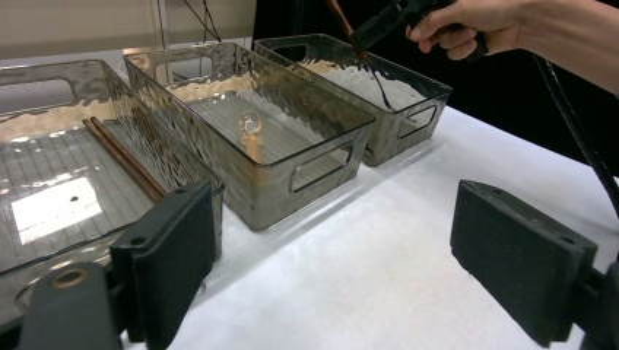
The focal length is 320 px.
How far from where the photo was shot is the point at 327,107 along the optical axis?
0.369m

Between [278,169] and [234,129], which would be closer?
[278,169]

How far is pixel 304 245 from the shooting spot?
0.920ft

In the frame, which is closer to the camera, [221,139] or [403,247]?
[221,139]

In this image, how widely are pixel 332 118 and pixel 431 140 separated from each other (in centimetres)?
18.4

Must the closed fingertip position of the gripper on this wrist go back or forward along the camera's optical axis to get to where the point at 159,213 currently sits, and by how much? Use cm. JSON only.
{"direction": "back", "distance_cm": 3.9}

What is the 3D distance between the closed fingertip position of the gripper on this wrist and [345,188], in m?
0.239

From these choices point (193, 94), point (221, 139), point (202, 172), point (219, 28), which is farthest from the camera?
point (219, 28)

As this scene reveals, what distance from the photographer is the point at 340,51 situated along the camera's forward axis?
548 millimetres

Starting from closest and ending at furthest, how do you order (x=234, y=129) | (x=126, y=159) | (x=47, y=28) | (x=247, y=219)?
(x=247, y=219), (x=126, y=159), (x=234, y=129), (x=47, y=28)

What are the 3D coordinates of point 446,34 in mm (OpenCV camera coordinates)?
(150, -156, 346)

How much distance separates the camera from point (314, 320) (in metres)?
0.228

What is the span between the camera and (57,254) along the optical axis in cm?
15.5

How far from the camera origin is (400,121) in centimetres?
36.7

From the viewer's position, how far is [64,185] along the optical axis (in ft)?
0.955

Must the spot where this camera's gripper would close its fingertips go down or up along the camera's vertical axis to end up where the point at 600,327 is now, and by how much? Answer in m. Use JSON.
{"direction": "down", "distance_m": 0.020}

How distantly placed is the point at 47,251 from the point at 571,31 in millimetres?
478

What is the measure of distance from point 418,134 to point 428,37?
0.129 meters

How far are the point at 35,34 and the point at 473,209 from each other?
1.307 m

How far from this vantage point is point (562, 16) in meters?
0.287

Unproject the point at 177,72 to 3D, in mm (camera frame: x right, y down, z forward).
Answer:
(-175, -137, 418)

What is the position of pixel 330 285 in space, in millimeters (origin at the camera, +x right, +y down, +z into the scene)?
(17, 88, 253)

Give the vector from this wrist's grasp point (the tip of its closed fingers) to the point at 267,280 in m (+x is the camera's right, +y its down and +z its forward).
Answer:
(-0.042, 0.075, 0.135)

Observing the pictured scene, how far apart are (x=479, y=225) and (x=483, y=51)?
337mm

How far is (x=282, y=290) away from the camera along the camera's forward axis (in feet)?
0.796

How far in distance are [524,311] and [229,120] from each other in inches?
15.89
